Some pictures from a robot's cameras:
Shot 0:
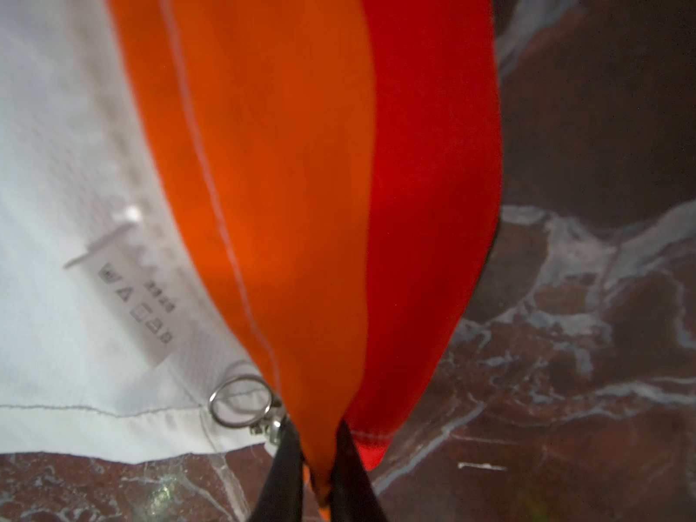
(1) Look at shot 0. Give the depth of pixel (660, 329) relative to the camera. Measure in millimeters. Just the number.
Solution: 97
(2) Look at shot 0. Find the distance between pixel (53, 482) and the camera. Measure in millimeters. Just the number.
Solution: 113
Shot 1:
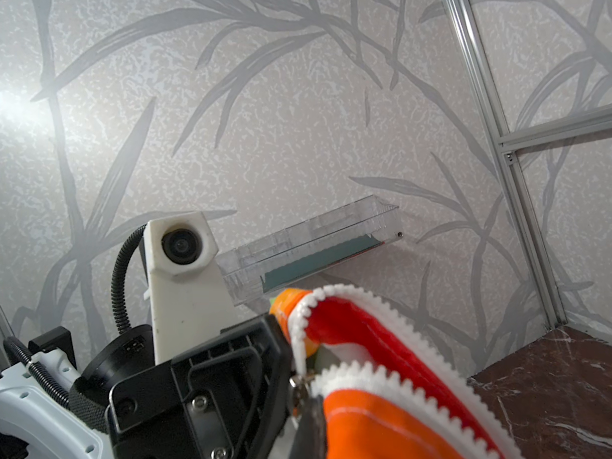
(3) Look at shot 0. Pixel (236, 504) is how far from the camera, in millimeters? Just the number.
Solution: 120
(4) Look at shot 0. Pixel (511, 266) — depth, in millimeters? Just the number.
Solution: 88
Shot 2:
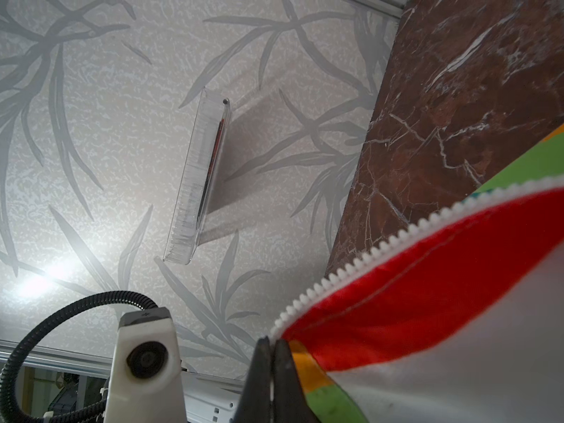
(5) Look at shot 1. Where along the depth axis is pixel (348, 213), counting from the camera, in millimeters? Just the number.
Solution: 675
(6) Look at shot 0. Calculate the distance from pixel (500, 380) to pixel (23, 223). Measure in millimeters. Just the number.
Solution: 144
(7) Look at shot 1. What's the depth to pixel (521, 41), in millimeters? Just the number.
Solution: 585
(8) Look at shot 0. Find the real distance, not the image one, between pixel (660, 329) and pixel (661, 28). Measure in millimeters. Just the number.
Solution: 74
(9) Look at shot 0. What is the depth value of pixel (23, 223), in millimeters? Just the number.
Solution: 66
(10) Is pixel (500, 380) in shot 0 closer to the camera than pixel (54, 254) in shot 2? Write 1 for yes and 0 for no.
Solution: 1
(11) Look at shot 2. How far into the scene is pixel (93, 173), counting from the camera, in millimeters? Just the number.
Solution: 560
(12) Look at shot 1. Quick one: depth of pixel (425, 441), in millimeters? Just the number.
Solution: 74
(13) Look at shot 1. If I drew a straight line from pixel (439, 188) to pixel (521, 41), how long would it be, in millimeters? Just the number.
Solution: 290
